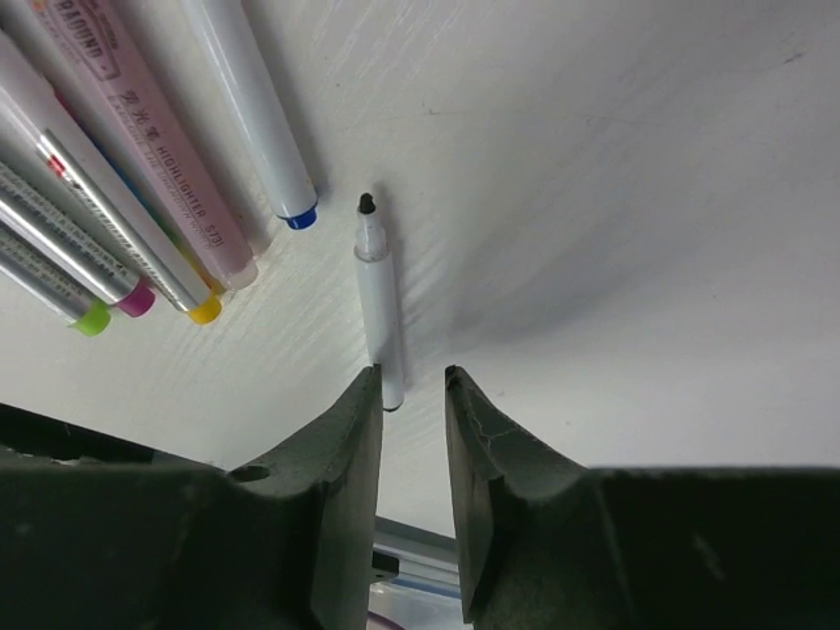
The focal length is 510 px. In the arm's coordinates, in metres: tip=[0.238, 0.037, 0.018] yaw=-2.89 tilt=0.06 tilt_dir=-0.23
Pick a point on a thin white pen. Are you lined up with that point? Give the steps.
Thin white pen: at (374, 261)
Going straight down, the gripper lands at: (415, 347)
Offset right in the picture: about -0.009 m
Offset up in the picture: about 0.041 m
Picture right, in the arm's axes = (cos(yaw), sin(yaw)) = (cos(-2.89), sin(-2.89)) = (-0.969, -0.249)
Picture up, in the arm's axes = (-sin(yaw), cos(yaw)) = (0.249, -0.969)
Move = offset right * picture right + offset up * picture up = -0.009 * (-0.969, -0.249) + 0.041 * (0.249, -0.969) = (0.019, -0.037) m
Goal = tip + move = (0.238, 0.037) + (0.019, -0.037) = (0.257, 0.000) m
Length of the move = sqrt(0.019^2 + (-0.037)^2) = 0.042 m
Lined up (within 0.02 m)? 0.042 >= 0.02, so no
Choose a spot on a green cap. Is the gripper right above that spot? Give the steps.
Green cap: at (95, 320)
Going straight down, the gripper lands at: (415, 347)
Offset right in the picture: about -0.092 m
Offset up in the picture: about 0.013 m
Picture right, in the arm's axes = (cos(yaw), sin(yaw)) = (cos(-2.89), sin(-2.89)) = (-0.969, -0.249)
Picture up, in the arm's axes = (-sin(yaw), cos(yaw)) = (0.249, -0.969)
Move = offset right * picture right + offset up * picture up = -0.092 * (-0.969, -0.249) + 0.013 * (0.249, -0.969) = (0.092, 0.010) m
Goal = tip + move = (0.238, 0.037) + (0.092, 0.010) = (0.330, 0.047) m
Length of the move = sqrt(0.092^2 + 0.010^2) = 0.093 m
Lined up (within 0.02 m)? 0.093 >= 0.02, so no
